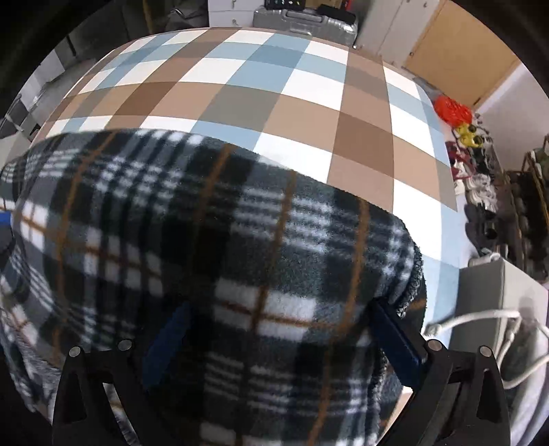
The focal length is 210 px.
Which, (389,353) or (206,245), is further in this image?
(206,245)

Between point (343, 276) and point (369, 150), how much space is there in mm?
124

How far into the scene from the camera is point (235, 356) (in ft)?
0.305

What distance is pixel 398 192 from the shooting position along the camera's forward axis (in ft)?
0.508

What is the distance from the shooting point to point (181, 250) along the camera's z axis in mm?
101

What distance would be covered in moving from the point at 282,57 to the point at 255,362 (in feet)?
0.998

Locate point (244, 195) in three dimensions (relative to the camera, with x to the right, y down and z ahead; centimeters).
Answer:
(-1.9, -2.1, 10.5)

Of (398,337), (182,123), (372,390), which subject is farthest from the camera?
(182,123)

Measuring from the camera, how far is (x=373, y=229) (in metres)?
0.104

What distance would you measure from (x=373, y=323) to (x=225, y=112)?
0.193m

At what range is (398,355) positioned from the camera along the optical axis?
68 mm

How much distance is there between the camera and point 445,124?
0.899 metres

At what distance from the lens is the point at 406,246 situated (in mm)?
103

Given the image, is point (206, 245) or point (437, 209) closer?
point (206, 245)

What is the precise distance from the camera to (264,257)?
0.099 m

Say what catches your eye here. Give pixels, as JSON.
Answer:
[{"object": "silver suitcase", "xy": [308, 20]}, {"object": "garment", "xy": [213, 247]}, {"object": "orange bag", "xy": [451, 109]}]

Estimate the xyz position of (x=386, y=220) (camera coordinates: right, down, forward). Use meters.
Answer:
(0.057, -0.009, 0.106)

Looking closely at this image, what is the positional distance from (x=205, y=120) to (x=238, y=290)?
14.8 cm
